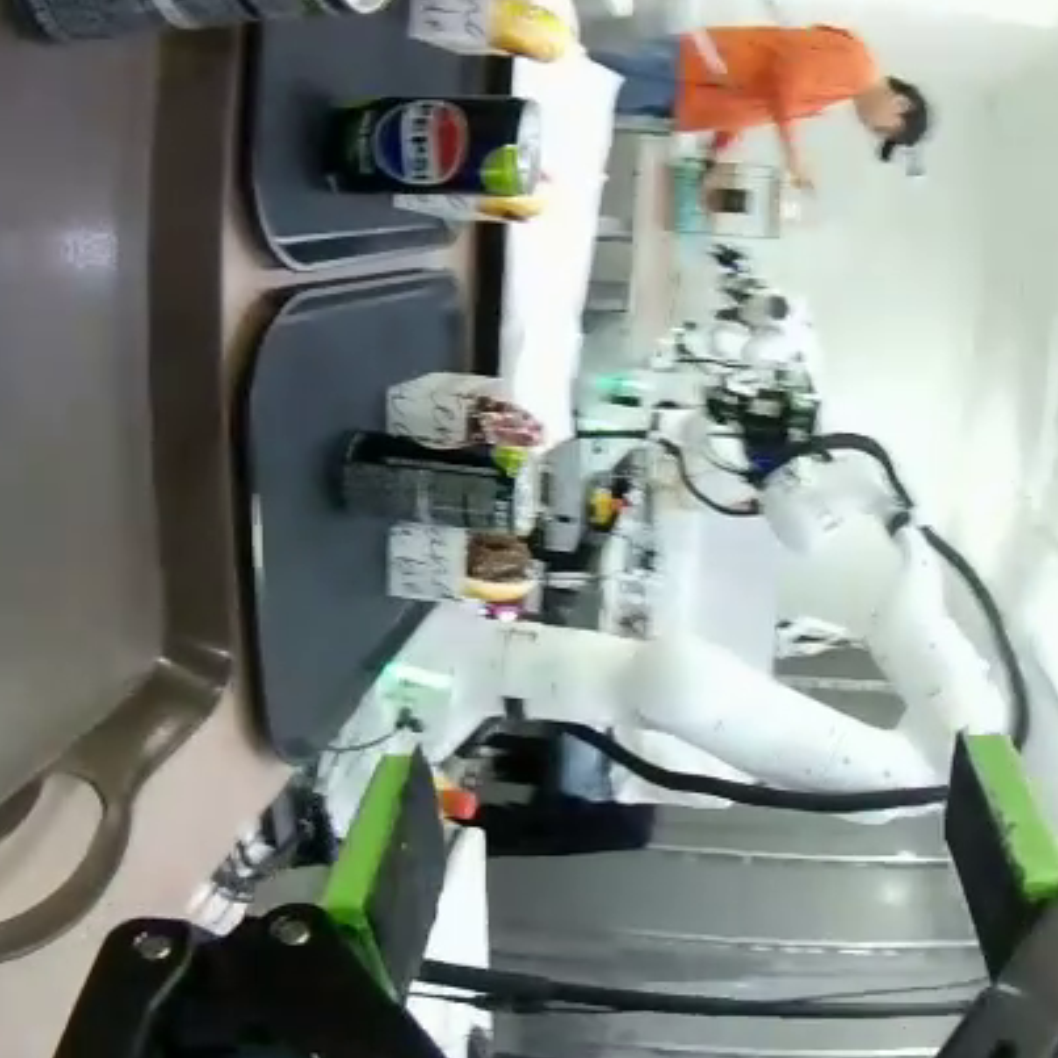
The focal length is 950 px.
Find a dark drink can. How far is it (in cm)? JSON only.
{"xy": [481, 486], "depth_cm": 56.2}
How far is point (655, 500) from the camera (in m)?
2.430
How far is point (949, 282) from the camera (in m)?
3.515
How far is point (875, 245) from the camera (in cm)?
351.8
